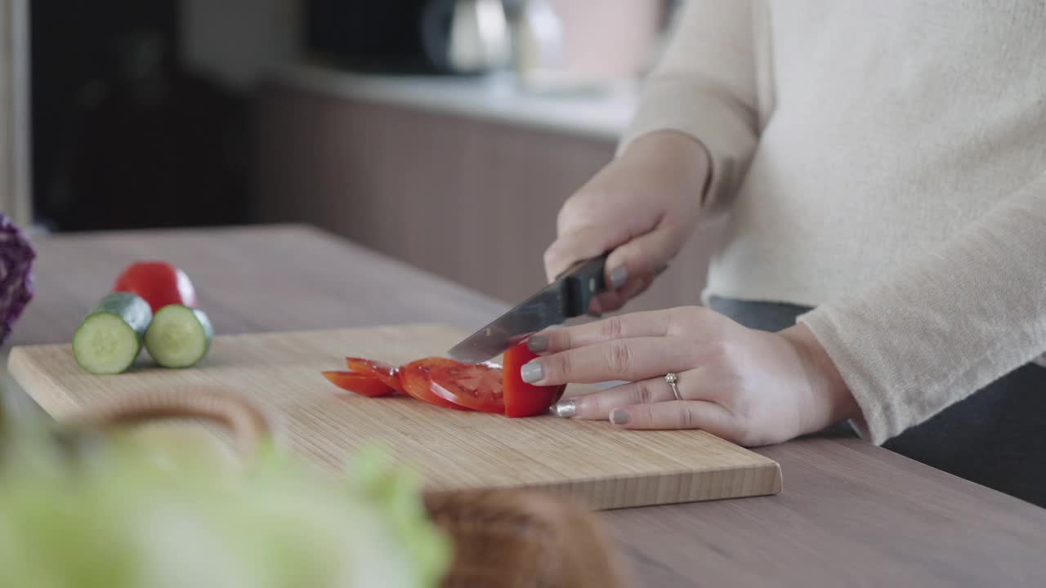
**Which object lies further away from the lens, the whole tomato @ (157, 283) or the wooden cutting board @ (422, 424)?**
the whole tomato

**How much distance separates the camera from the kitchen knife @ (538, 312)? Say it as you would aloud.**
one hundred thirteen centimetres

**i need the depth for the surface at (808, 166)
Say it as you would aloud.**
one hundred twenty-six centimetres

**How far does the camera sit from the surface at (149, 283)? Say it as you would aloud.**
one hundred twenty-five centimetres

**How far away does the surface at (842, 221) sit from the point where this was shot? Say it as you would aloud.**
one hundred twenty-four centimetres

